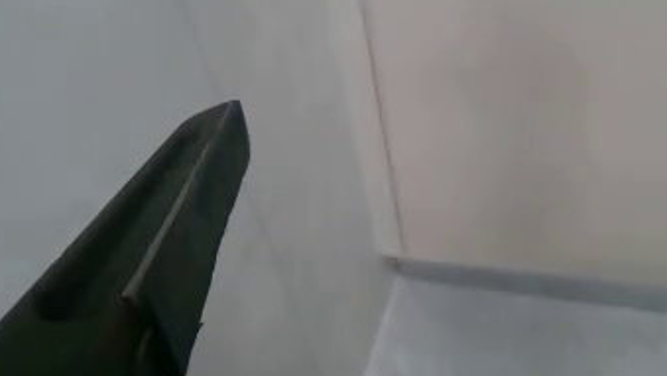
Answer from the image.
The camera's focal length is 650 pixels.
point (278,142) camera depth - 56.0 centimetres
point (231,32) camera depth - 47.2 centimetres
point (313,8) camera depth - 59.9 centimetres
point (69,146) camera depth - 34.4 centimetres
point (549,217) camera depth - 72.1 centimetres
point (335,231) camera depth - 70.6 centimetres
